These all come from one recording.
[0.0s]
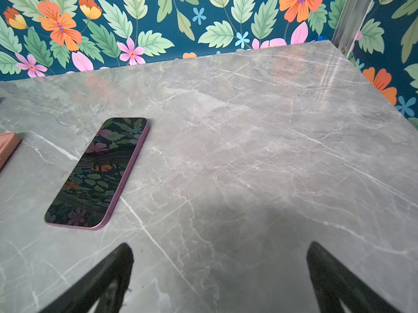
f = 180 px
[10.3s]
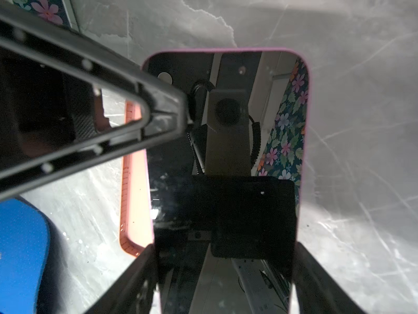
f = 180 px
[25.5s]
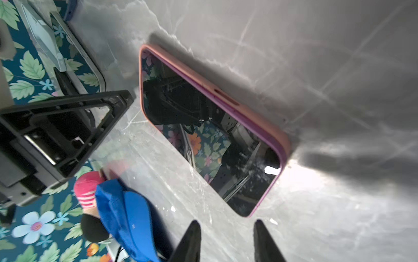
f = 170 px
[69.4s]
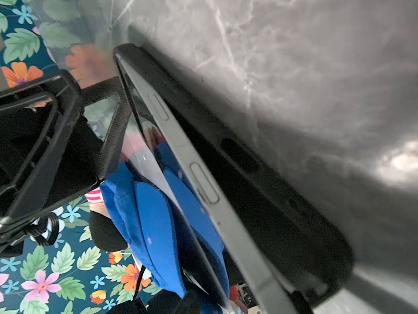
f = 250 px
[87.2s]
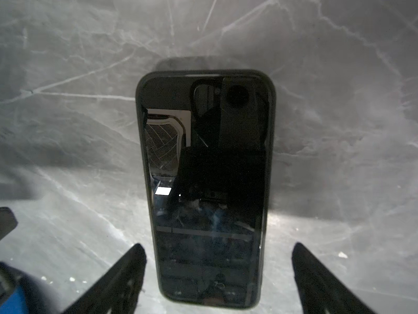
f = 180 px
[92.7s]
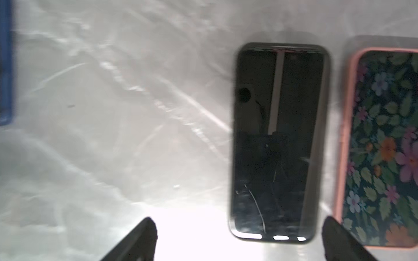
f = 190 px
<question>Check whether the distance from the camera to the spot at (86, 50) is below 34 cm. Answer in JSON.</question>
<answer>{"estimate": true}</answer>
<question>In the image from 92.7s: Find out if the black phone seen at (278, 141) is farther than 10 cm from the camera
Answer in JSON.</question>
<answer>{"estimate": true}</answer>
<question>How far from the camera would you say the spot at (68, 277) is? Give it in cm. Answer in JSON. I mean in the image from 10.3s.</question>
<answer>{"estimate_cm": 24.2}</answer>
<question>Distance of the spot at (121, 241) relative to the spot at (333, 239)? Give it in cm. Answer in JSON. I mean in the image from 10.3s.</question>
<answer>{"estimate_cm": 19.2}</answer>
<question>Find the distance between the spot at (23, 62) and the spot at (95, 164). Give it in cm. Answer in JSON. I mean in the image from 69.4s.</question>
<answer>{"estimate_cm": 53.3}</answer>
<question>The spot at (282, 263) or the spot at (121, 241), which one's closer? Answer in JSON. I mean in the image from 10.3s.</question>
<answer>{"estimate": "spot at (282, 263)"}</answer>
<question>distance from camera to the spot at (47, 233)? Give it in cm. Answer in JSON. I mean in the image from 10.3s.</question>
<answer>{"estimate_cm": 23.3}</answer>
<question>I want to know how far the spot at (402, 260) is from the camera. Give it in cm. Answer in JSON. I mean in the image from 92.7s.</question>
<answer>{"estimate_cm": 15.8}</answer>
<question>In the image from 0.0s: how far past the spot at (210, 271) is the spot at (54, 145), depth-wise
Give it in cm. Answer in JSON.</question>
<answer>{"estimate_cm": 11.5}</answer>
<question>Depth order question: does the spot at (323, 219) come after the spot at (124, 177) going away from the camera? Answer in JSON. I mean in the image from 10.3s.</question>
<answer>{"estimate": false}</answer>
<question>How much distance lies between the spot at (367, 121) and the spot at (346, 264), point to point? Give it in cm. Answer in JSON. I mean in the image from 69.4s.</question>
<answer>{"estimate_cm": 4.5}</answer>
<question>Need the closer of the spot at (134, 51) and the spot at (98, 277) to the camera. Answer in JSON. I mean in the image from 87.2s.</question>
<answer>{"estimate": "spot at (134, 51)"}</answer>
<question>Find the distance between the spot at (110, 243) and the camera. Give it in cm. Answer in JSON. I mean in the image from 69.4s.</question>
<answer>{"estimate_cm": 48.2}</answer>
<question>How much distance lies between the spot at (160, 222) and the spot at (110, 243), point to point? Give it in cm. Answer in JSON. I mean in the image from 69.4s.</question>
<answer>{"estimate_cm": 26.6}</answer>
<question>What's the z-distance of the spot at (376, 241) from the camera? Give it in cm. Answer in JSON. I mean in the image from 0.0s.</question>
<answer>{"estimate_cm": 14.8}</answer>
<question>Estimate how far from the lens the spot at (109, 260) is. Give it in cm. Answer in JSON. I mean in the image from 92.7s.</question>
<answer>{"estimate_cm": 7.5}</answer>
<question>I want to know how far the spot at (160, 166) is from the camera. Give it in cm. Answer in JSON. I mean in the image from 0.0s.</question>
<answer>{"estimate_cm": 22.2}</answer>
